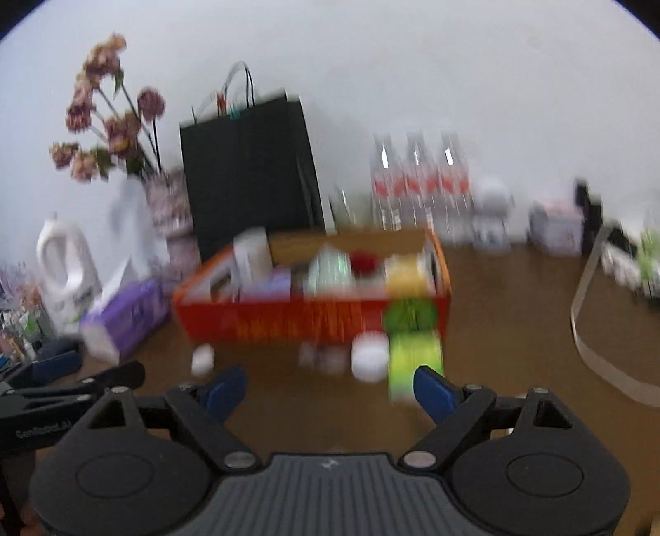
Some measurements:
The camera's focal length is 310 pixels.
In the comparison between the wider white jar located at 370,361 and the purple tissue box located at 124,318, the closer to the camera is the wider white jar.
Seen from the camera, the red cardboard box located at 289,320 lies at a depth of thirteen inches.
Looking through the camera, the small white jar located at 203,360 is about thirteen inches away.
